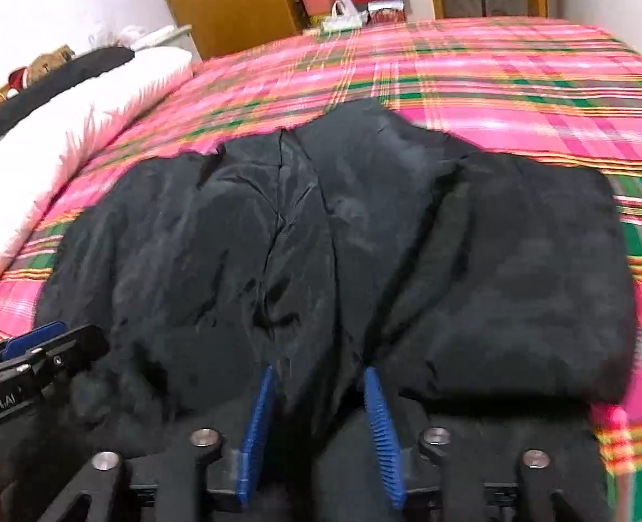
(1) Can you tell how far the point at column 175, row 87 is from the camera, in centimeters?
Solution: It's about 89.2 cm away.
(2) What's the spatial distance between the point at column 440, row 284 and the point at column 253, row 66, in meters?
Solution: Roughly 0.882 m in a straight line.
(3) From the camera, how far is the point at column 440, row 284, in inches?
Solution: It's 5.5 in away.
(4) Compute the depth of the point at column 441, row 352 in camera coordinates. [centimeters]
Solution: Maybe 12.8 cm.
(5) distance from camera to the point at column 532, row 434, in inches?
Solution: 4.6 in or so.
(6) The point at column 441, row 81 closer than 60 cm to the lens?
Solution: Yes.
